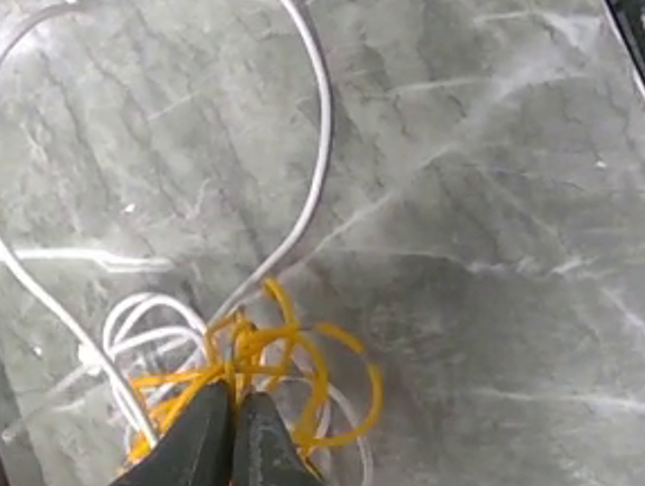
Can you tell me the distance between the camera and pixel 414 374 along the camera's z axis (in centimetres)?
17.5

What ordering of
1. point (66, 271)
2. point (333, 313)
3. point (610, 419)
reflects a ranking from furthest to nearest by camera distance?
point (66, 271) → point (333, 313) → point (610, 419)

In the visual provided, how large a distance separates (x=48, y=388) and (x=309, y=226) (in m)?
0.080

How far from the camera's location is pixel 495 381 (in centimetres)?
16.9

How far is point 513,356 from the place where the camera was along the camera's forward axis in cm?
16.8

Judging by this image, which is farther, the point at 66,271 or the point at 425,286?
the point at 66,271

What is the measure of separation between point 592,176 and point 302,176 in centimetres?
5.7

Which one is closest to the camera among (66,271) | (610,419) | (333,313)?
(610,419)

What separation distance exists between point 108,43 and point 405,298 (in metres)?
0.090

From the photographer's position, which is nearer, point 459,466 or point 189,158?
point 459,466

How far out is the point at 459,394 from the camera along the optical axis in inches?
6.77

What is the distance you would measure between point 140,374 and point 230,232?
0.133 feet

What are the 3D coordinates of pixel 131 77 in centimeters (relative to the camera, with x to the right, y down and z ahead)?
(-4.3, -3.7, 19.9)

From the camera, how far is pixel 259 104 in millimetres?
187

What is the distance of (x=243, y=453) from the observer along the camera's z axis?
11.1 cm

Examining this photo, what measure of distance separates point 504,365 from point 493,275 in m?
0.017

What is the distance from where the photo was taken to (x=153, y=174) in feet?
0.648

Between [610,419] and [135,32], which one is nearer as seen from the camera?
[610,419]

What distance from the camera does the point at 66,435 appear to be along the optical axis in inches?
8.26

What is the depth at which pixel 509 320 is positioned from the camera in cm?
16.8

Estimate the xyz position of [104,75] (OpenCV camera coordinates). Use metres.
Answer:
(-0.050, -0.038, 0.202)

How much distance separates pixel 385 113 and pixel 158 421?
0.086 metres

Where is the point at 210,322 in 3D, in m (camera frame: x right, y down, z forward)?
(-0.025, 0.018, 0.193)
